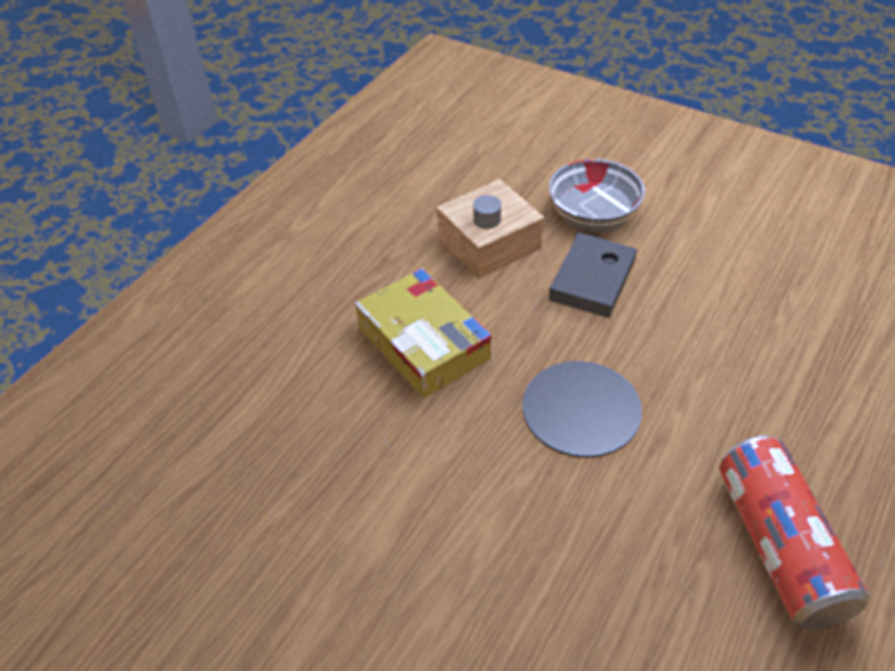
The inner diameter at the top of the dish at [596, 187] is 9.2 cm.
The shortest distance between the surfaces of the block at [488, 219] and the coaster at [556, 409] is 13.1 cm.
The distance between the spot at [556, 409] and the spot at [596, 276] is 15.5 cm.
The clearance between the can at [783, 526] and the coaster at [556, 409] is 7.4 cm.
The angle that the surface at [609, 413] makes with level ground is 0 degrees.
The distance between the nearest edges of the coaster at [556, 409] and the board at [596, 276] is 6.1 cm.
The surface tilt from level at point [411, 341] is 0 degrees.
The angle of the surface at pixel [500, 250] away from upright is 0 degrees.
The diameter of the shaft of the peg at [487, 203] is 2.8 cm.
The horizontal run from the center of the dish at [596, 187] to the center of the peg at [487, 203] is 13.0 cm.
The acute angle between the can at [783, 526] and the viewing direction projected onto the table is 10 degrees.
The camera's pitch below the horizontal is 48 degrees.
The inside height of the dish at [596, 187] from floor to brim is 2.3 cm.
